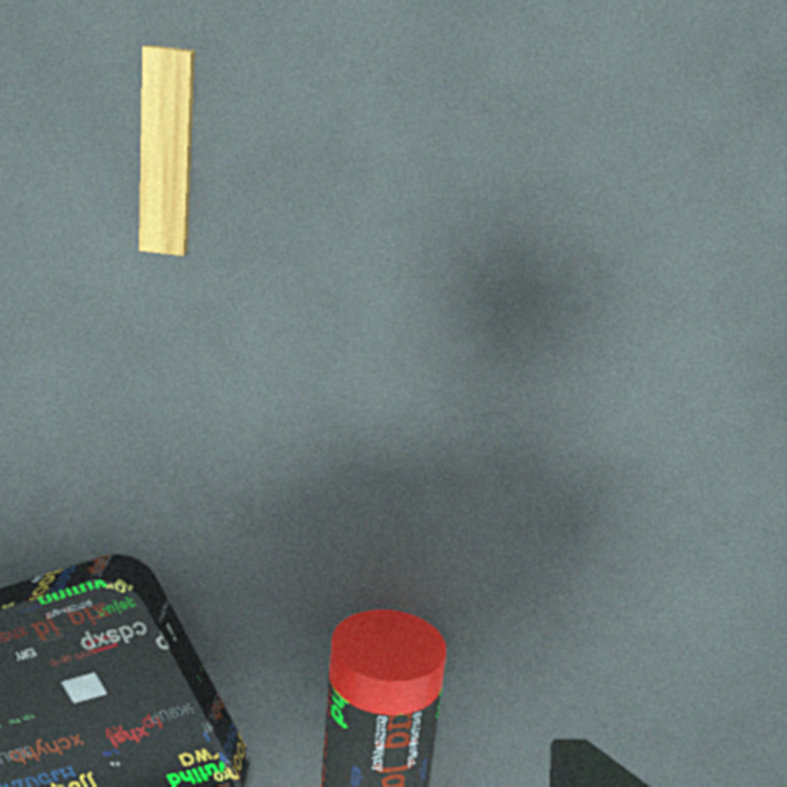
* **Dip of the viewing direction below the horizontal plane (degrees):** 67
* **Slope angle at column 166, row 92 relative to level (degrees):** 0
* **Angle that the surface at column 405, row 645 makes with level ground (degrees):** 90
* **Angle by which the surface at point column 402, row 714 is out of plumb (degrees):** 70
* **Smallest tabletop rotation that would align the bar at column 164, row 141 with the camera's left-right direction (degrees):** 83
